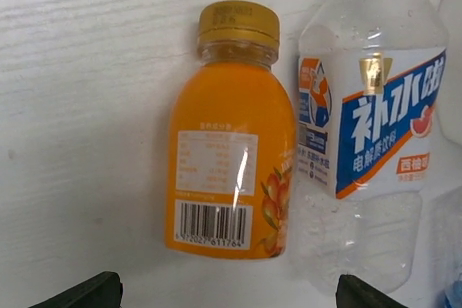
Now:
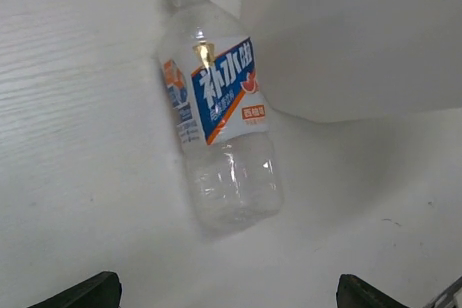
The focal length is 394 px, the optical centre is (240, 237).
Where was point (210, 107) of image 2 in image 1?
[357, 152]
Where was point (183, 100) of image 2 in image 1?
[319, 123]
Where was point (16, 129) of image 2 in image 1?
[89, 124]
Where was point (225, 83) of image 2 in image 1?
[389, 120]
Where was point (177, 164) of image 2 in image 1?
hidden
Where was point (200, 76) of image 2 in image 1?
[357, 105]
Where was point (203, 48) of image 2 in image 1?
[374, 64]
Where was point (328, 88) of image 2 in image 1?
out of view
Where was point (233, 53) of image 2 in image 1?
[416, 75]
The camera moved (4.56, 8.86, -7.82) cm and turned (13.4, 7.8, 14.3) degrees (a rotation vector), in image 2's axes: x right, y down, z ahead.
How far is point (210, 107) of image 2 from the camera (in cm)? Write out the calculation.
In image 1: (357, 152)
Lens distortion: small
Corrected for the turn = (357, 152) rotated by (-13.4, -7.8, -14.3) degrees = (287, 227)
Parallax in y = 227 - 107 = 120 px
Pixels from centre = 227 - 237 = -10 px
Depth = (focal length × move down - pixels from centre × move ahead) / parallax = (394 × 8.86 - (-10) × (-7.82)) / 120 = (3490.84 - 78.2) / 120 = 3412.64 / 120 = 28.4 cm
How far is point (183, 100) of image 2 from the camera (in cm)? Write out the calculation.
In image 1: (319, 123)
Lens distortion: small
Corrected for the turn = (319, 123) rotated by (-13.4, -7.8, -14.3) degrees = (245, 210)
Parallax in y = 210 - 100 = 110 px
Pixels from centre = 210 - 237 = -27 px
Depth = (focal length × move down - pixels from centre × move ahead) / parallax = (394 × 8.86 - (-27) × (-7.82)) / 110 = (3490.84 - 211.14) / 110 = 3279.7 / 110 = 29.8 cm
